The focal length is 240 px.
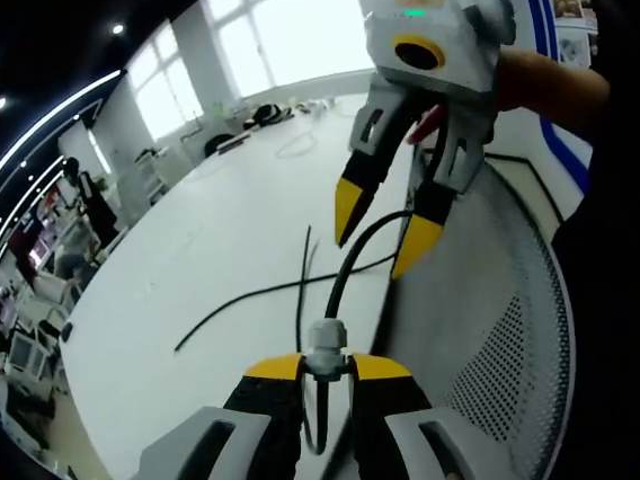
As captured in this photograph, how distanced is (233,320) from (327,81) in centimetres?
226.2

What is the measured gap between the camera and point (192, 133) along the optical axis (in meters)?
2.73

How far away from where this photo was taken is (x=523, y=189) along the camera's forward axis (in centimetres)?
139.9

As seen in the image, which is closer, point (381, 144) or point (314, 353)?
point (314, 353)

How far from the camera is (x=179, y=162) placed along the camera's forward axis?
281.8 centimetres

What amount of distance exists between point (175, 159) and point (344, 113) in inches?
105.08

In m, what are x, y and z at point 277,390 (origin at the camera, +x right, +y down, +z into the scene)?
(-0.015, 0.053, 0.072)

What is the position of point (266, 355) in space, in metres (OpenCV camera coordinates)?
(-0.085, 0.179, 0.334)

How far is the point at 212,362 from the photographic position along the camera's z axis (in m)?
0.34

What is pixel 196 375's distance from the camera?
326mm

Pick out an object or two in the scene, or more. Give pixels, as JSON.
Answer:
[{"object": "thin black cable", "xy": [336, 287]}, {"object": "small white plastic cable gland", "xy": [325, 340]}]

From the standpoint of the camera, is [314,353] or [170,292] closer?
[314,353]

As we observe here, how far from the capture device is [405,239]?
13.8 cm

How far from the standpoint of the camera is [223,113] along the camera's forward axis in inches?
92.93

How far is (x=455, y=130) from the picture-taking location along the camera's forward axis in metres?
0.11

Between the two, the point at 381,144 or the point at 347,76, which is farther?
the point at 347,76

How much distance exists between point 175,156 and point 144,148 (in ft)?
4.67

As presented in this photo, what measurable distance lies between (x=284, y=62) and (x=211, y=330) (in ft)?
8.16
